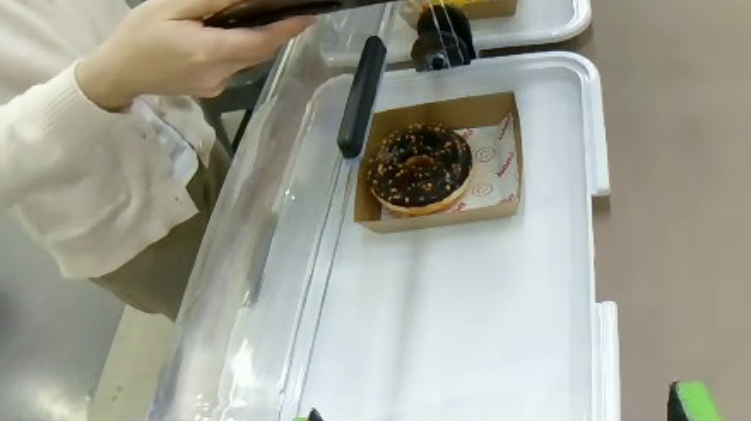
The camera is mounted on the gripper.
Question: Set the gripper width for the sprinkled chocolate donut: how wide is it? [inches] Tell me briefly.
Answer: To fit around the sprinkled chocolate donut, the fingers should spread 3.6 inches.

